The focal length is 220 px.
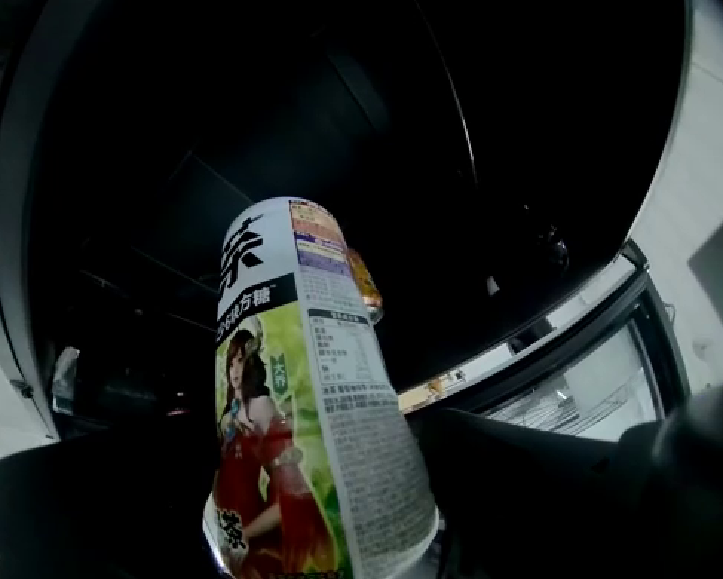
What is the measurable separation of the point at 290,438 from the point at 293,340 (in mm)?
37

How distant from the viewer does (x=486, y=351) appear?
0.253 m

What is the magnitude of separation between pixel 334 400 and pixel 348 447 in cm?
1.7

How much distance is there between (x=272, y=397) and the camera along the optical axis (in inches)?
2.82

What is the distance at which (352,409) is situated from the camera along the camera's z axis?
0.248 ft

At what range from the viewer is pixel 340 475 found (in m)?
0.059

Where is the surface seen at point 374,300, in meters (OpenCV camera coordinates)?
(0.017, 0.014, 0.288)

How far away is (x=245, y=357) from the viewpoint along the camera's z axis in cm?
8.1

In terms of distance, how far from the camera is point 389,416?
0.084 metres

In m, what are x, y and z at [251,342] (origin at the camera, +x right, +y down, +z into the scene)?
(-0.045, 0.022, 0.084)

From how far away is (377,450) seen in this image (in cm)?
7.1

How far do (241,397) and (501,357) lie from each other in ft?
0.888

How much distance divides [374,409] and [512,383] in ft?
0.708

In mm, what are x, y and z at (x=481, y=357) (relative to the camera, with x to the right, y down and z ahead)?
(146, 79, 254)

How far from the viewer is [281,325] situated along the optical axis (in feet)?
0.284

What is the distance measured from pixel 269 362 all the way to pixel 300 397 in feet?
0.060

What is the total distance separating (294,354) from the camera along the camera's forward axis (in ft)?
0.266
